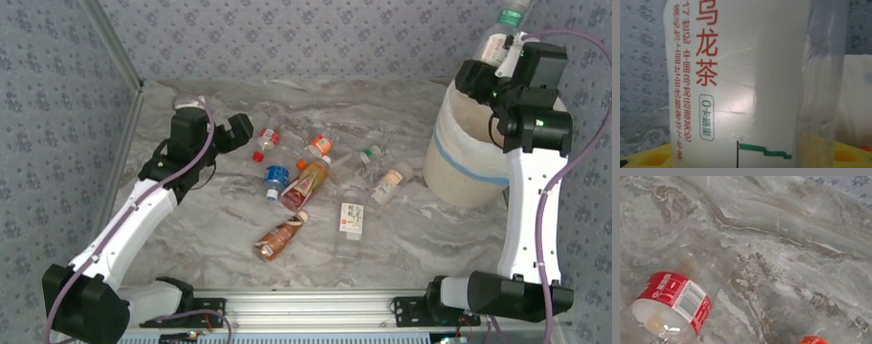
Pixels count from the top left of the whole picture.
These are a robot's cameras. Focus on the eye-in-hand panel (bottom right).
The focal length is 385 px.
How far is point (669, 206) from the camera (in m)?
0.42
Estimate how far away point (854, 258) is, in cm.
54.3
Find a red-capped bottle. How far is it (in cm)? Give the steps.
Position in the image: (668, 317)
Opposite edges: (640, 294), (698, 333)
Span in pixels = √((698 − 640)² + (333 − 294)²) = 70 px
Physical span ≈ 5.7 cm
Distance = focal length × physical span ÷ span in pixels = 385 × 5.7 ÷ 70 = 31.4 cm
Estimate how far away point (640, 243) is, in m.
0.38
